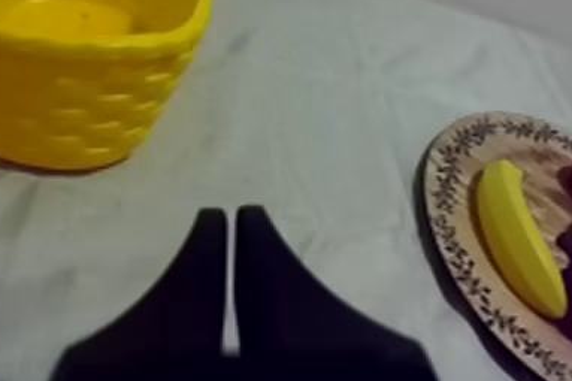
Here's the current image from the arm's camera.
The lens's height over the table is twenty-eight centimetres.
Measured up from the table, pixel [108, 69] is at ten centimetres.
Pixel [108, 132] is four centimetres above the table.
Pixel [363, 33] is zero centimetres above the table.
